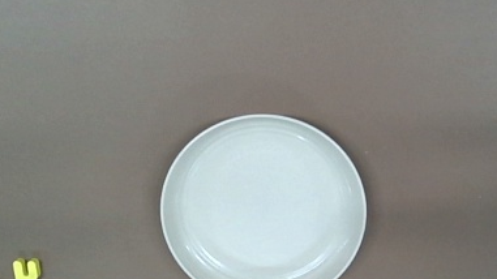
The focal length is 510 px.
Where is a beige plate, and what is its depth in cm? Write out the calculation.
Location: (262, 209)
Edge pixels: (161, 211), (367, 211)
Apparent size = 367 - 161 = 206 px
Real size ≈ 20.0 cm
Depth = focal length × real size / apparent size = 510 × 20.0 / 206 = 49.5 cm
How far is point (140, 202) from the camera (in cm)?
50.8
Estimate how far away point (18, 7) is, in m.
0.455
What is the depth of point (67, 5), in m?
0.456
